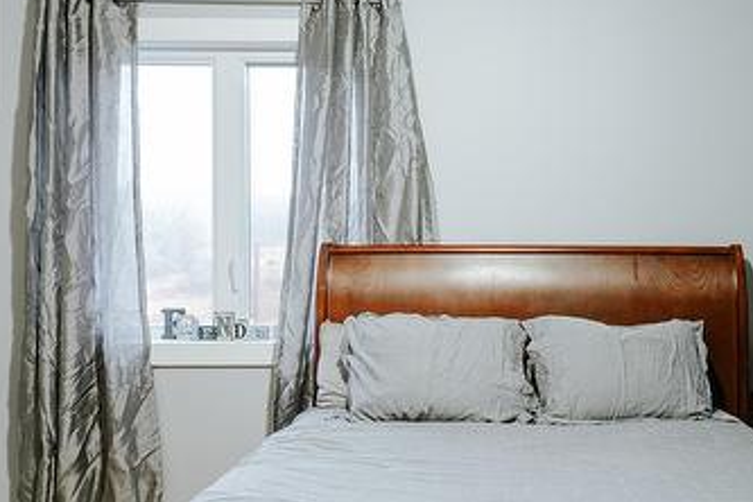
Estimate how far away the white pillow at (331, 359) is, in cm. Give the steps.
Edges: (332, 321), (331, 408)
Actual span ≈ 26.9 cm
Span in pixels = √((332 - 331)² + (408 - 321)²) = 87 px
Focal length ≈ 1090 px
Distance = focal length × actual span / span in pixels = 1090 × 26.9 / 87 = 337.0 cm
